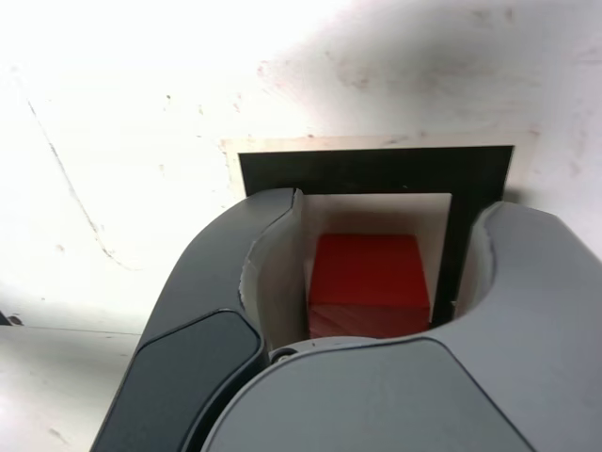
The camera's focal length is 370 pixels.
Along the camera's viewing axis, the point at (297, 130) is 0.131 metres out.
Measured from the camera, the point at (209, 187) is 0.150 metres away.
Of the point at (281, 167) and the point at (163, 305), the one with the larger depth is the point at (281, 167).
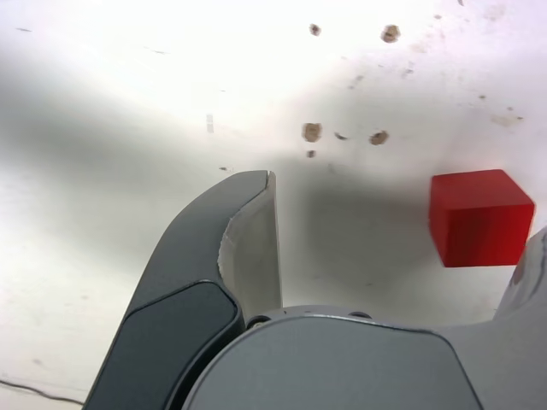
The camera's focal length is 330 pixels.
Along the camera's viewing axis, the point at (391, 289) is 0.258 metres out.
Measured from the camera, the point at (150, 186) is 0.243 metres away.
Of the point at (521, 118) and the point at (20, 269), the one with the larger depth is the point at (20, 269).
